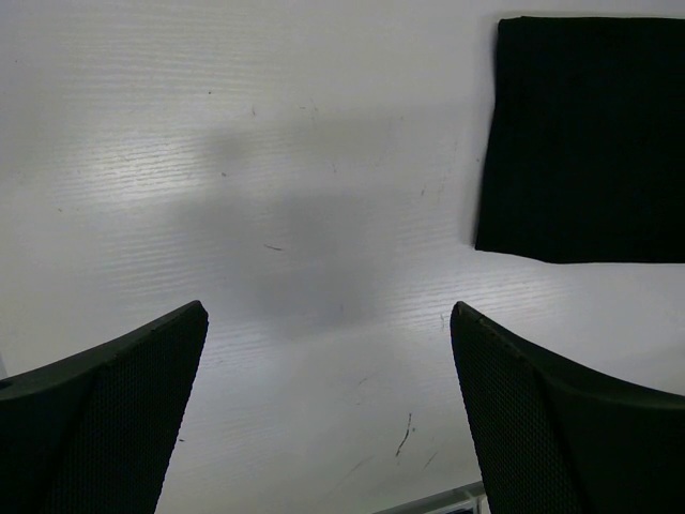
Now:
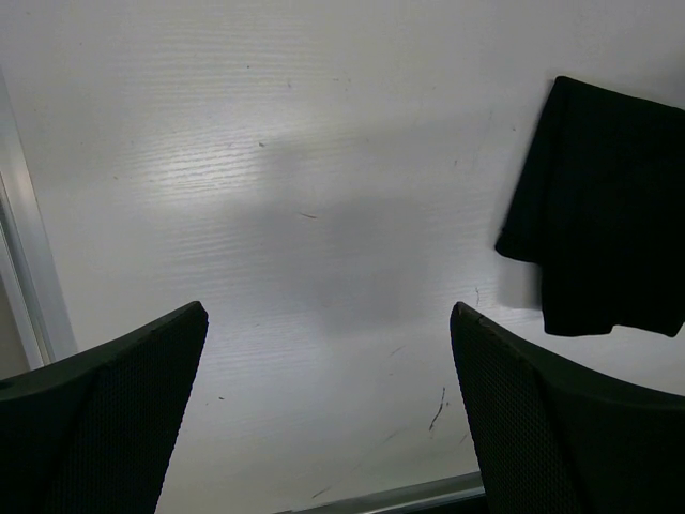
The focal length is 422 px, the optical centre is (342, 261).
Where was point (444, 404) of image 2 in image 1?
[410, 430]
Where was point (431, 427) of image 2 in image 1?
[398, 454]
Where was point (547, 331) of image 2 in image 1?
hidden
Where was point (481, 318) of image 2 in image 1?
on the gripper
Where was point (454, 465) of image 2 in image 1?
[419, 488]
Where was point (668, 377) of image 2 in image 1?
hidden
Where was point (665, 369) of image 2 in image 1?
hidden
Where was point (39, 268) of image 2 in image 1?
out of view
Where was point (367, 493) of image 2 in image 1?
out of view
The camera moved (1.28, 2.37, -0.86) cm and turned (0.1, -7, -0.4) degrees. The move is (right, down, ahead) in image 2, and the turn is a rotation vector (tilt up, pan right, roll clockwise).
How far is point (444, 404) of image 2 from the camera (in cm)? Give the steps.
Same point in image 1: (410, 430)
Lens distortion: small
With the camera's turn undone = (410, 430) rotated by (-0.1, 7, 0.4) degrees = (463, 436)
Shift in y = 436 - 404 = 32 px
Pixels from centre = 436 - 261 = 175 px
Depth = (focal length * move down - pixels from centre * move ahead) / shift = (422 * 2.37 - 175 * (-0.86)) / 32 = (1000.14 - (-150.5)) / 32 = 1150.64 / 32 = 36.0 cm
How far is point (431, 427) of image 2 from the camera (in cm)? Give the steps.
Same point in image 1: (398, 454)
Lens distortion: small
With the camera's turn undone = (398, 454) rotated by (-0.1, 7, 0.4) degrees = (450, 460)
Shift in y = 460 - 427 = 33 px
Pixels from centre = 460 - 261 = 199 px
Depth = (focal length * move down - pixels from centre * move ahead) / shift = (422 * 2.37 - 199 * (-0.86)) / 33 = (1000.14 - (-171.14)) / 33 = 1171.28 / 33 = 35.5 cm
